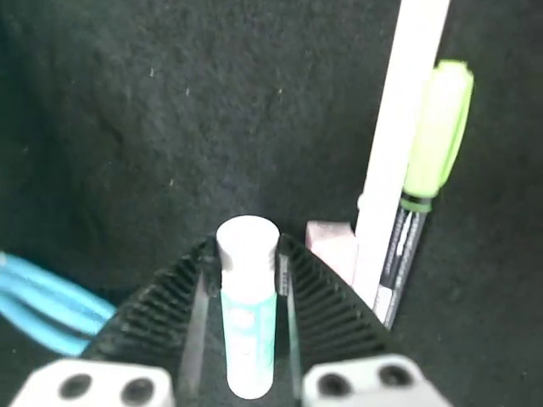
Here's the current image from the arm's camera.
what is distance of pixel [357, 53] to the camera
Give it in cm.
11.9 cm
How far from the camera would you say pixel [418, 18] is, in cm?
11.2 cm
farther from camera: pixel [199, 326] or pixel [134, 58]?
Pixel [134, 58]
